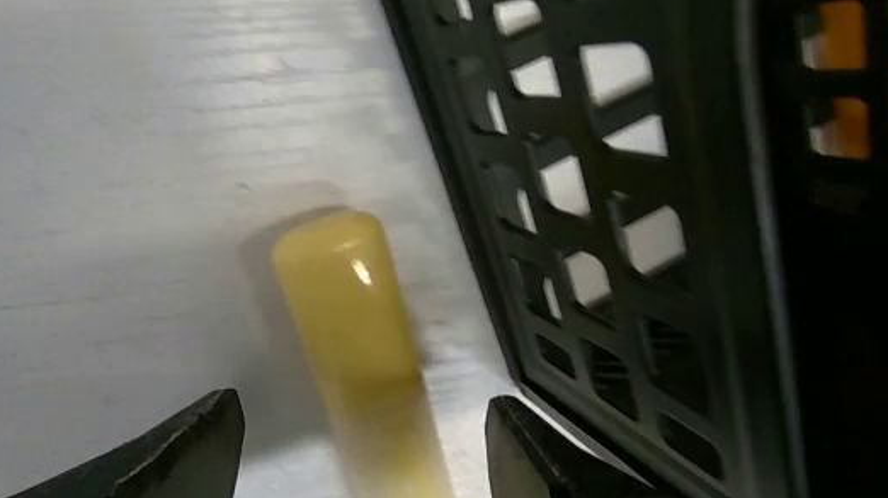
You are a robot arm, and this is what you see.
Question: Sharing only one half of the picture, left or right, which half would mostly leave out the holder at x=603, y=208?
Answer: left

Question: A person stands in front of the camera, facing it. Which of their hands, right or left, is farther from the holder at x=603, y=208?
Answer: right

